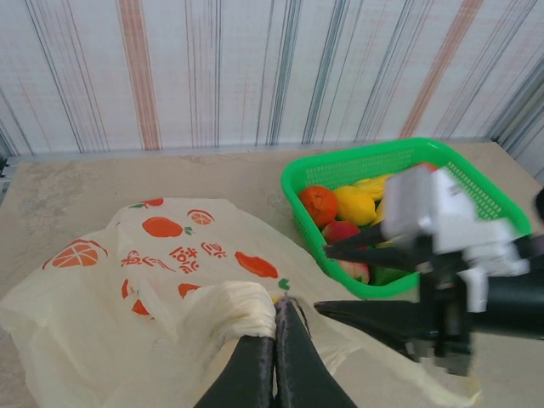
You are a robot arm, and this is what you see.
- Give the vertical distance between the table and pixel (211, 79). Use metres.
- 0.144 m
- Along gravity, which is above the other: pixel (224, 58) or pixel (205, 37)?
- pixel (205, 37)
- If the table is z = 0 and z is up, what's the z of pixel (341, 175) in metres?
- 0.062 m
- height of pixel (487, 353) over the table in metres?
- 0.000 m
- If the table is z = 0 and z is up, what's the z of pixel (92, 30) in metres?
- 0.226 m
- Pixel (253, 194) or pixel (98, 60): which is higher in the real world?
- pixel (98, 60)
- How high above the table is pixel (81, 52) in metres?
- 0.191 m
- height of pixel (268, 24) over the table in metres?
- 0.247 m
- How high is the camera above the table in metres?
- 0.458 m
